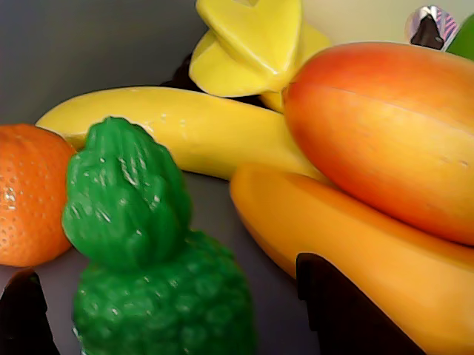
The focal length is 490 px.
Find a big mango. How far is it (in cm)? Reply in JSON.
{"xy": [384, 134], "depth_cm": 12.7}
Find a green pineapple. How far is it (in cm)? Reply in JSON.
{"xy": [148, 274], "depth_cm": 9.4}
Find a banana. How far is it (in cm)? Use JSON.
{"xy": [177, 129], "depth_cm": 19.4}
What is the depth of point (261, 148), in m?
0.185
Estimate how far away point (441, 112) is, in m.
0.121
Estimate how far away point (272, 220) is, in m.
0.152
